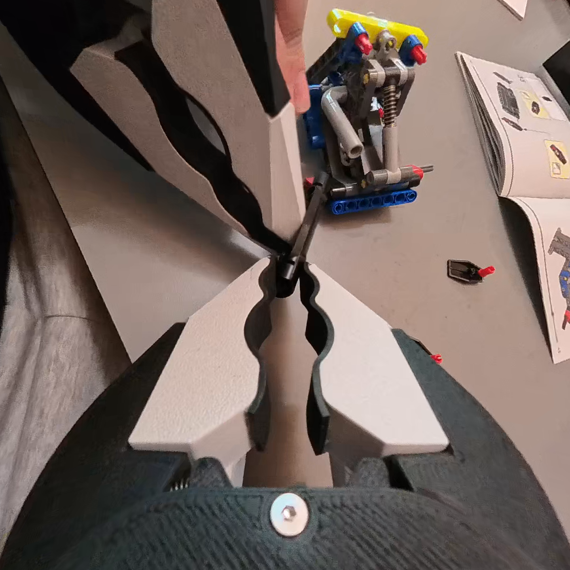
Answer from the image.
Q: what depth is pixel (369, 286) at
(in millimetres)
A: 189mm
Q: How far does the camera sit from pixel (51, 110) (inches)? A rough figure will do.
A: 6in
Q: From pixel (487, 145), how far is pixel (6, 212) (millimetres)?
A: 328mm
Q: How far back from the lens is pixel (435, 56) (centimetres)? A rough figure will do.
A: 27cm
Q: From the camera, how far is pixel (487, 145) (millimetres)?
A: 257mm
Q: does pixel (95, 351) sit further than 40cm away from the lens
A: no
